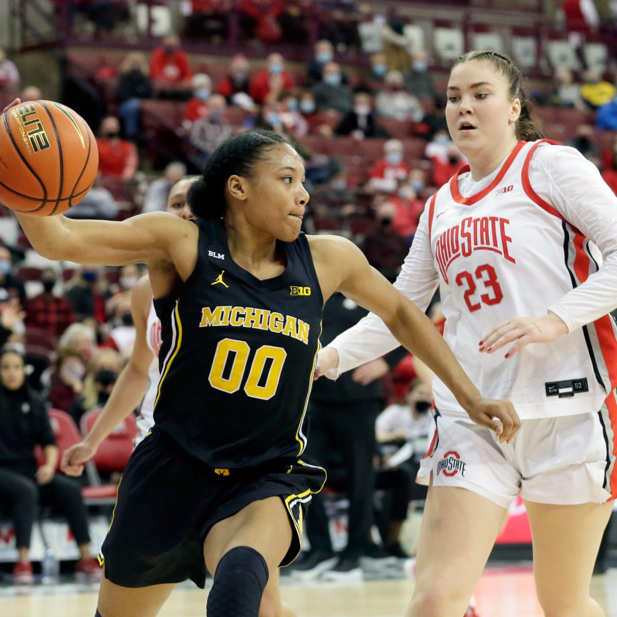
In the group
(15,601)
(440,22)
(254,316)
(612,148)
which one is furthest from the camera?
(440,22)

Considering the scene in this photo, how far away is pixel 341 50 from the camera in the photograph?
1872 centimetres

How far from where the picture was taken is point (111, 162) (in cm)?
1393

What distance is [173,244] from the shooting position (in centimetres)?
309

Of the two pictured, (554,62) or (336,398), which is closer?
(336,398)

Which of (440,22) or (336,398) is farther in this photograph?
(440,22)

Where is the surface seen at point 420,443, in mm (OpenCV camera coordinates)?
(908, 1095, 8477)

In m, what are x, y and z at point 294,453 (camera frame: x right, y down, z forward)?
(-0.04, 0.45, 3.22)

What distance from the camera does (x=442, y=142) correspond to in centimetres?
1655

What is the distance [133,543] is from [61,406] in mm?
6205

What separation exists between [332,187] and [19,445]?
7.35 m

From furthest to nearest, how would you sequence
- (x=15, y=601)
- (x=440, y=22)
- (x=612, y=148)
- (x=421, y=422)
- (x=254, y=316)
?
(x=440, y=22), (x=612, y=148), (x=421, y=422), (x=15, y=601), (x=254, y=316)

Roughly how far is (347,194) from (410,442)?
243 inches

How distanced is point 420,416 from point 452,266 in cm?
529

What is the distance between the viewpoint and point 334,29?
1858cm

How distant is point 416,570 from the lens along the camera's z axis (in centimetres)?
330

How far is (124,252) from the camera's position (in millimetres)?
3000

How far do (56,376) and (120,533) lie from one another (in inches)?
246

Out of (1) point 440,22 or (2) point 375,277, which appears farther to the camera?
(1) point 440,22

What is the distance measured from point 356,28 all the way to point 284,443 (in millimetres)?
16636

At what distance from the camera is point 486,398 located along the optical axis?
3.41 m

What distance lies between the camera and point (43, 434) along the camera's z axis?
775cm

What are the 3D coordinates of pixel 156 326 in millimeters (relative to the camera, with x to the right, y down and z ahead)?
(-639, 77, 4391)
